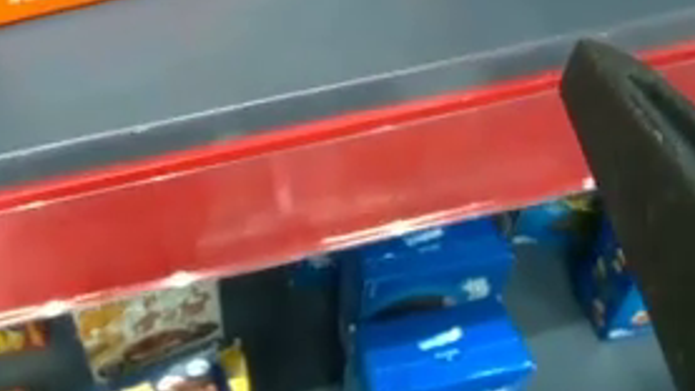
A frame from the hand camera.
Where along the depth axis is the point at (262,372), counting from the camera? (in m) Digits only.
0.619
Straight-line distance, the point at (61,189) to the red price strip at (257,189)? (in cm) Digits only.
5.5
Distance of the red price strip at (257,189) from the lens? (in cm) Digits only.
23.7
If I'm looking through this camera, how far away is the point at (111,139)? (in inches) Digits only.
8.8
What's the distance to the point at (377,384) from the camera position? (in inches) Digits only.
19.4
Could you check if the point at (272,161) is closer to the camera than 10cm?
no
